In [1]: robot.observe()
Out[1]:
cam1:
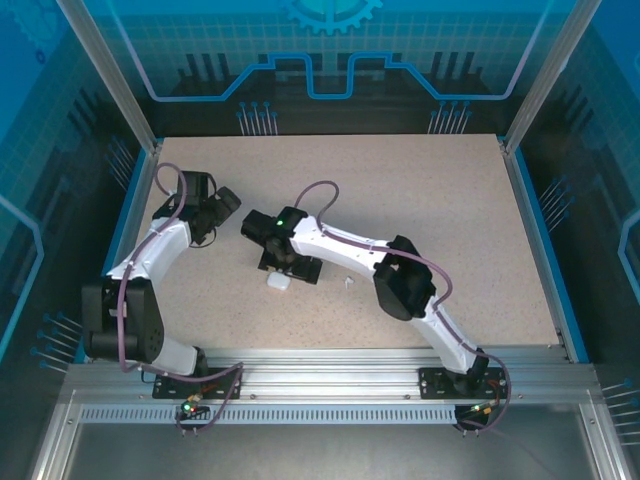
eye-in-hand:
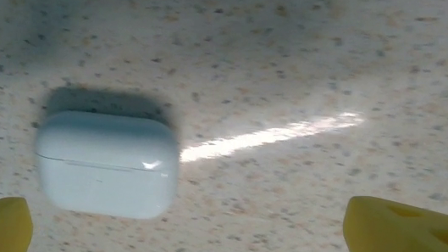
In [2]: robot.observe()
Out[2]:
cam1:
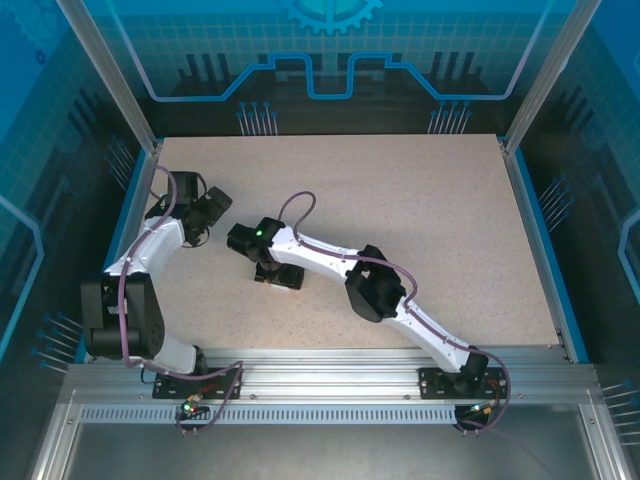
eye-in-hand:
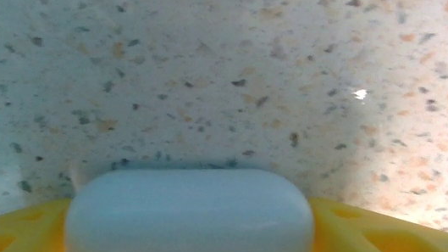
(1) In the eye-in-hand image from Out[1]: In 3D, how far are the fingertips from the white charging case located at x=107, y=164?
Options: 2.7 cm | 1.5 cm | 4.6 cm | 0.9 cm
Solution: 4.6 cm
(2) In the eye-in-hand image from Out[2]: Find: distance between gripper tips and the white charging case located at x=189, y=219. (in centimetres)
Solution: 2.2 cm
